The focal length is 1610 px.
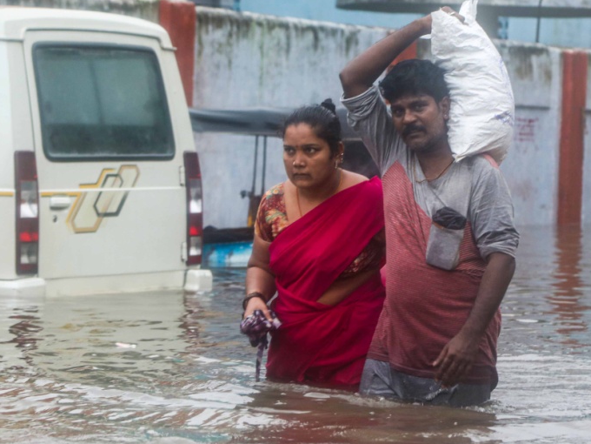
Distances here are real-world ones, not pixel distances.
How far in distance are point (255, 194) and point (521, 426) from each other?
9541 mm

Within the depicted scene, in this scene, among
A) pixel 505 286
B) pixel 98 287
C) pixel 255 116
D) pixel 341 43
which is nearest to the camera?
pixel 505 286

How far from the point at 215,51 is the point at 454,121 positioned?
10.8 metres

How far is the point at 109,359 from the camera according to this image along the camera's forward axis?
8.10m

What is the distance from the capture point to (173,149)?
10.3 metres

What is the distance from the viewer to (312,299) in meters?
6.25

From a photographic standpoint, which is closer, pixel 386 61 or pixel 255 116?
pixel 386 61

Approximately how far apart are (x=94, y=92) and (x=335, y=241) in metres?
3.99

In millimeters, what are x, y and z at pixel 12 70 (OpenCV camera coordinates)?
(-1600, -855, 9274)

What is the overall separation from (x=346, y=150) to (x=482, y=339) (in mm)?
8162

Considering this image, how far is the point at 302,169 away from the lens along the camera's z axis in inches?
239

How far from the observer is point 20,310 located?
30.4 ft

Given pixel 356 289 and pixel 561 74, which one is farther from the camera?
pixel 561 74

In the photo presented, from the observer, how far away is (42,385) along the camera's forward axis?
7.20 m

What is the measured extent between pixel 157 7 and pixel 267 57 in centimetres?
177

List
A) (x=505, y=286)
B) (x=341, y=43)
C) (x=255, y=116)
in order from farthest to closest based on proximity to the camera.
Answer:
(x=341, y=43) → (x=255, y=116) → (x=505, y=286)

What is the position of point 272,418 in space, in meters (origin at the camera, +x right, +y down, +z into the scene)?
(-0.09, 0.77, 6.32)

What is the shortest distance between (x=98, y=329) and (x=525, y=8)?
12647 millimetres

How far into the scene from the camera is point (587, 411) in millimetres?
6842

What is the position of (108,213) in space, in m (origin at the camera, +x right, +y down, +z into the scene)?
(-1.13, -0.05, 9.86)

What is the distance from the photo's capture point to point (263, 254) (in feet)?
20.8

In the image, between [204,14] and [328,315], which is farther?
[204,14]

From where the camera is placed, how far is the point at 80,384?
729cm
